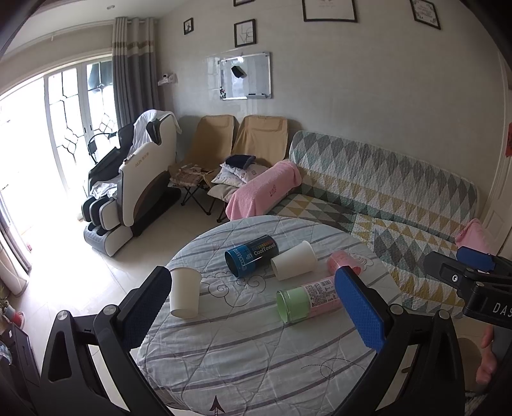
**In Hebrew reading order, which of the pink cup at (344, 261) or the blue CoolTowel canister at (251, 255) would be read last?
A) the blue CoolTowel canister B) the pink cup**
A

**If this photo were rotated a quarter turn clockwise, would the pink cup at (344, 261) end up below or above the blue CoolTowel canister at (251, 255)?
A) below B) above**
A

